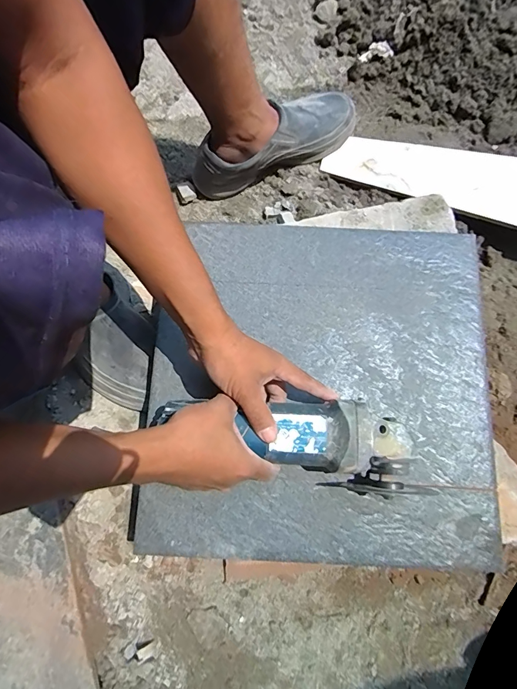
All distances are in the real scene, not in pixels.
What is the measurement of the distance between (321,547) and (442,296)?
0.329 metres

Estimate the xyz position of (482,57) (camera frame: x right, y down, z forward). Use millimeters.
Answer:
(364, -466, 625)

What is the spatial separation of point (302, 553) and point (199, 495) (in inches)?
5.03

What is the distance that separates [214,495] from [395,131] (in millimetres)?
633

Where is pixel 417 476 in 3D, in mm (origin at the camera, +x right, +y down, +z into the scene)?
(179, 148, 433)

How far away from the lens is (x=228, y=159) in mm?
552

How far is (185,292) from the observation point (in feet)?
1.121

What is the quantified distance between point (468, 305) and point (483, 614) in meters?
0.388

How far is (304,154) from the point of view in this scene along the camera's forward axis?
0.601 meters

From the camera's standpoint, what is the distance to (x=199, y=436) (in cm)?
33.1

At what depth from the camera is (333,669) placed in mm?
444

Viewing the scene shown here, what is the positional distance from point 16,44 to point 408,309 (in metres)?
0.436

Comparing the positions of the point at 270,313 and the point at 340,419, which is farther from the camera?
the point at 270,313

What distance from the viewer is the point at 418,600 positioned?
1.592 ft

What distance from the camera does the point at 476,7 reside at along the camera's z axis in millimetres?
617

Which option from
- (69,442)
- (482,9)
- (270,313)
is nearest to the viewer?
(69,442)

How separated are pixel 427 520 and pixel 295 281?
312 millimetres

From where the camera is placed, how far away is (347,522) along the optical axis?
1.386 feet

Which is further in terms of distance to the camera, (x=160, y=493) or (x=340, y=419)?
(x=160, y=493)

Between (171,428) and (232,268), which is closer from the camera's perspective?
(171,428)

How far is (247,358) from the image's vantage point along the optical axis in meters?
0.364

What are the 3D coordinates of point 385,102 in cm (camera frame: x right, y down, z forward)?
(21.6, -41.1, 65.3)

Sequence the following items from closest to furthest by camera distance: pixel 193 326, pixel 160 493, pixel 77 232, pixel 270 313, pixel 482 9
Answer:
pixel 77 232
pixel 193 326
pixel 160 493
pixel 270 313
pixel 482 9
